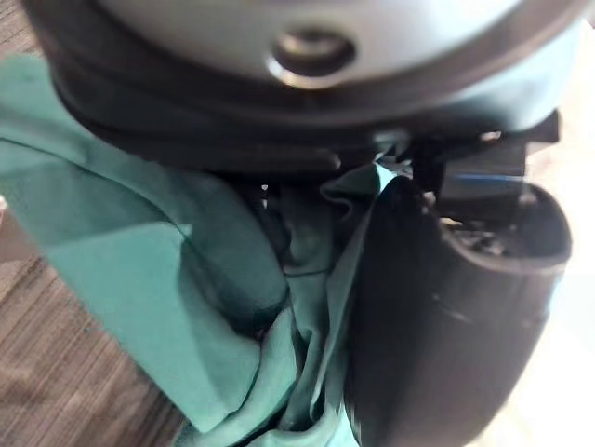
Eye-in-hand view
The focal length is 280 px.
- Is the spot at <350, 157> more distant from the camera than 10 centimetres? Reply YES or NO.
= NO
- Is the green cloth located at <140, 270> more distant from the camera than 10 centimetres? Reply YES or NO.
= NO
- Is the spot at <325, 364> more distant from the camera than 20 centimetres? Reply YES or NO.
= NO
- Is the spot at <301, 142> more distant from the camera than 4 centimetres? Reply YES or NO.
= YES
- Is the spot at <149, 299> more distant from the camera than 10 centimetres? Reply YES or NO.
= NO
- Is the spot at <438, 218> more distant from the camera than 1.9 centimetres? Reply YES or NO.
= YES
